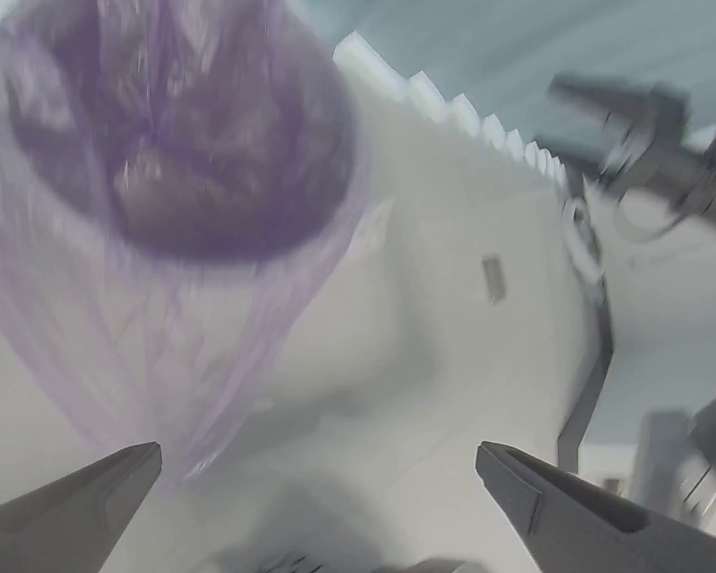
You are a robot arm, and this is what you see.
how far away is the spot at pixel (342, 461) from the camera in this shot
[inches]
Looks like 17.8 inches.
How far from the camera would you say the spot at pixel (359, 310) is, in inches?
It's about 20.8 inches away.
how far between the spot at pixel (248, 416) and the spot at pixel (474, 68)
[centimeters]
roughly 82.9 centimeters
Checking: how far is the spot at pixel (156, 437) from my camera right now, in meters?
Approximately 0.298 meters.
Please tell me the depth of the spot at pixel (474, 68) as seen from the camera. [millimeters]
It's about 689 millimeters away.
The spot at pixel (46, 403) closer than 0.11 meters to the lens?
No.
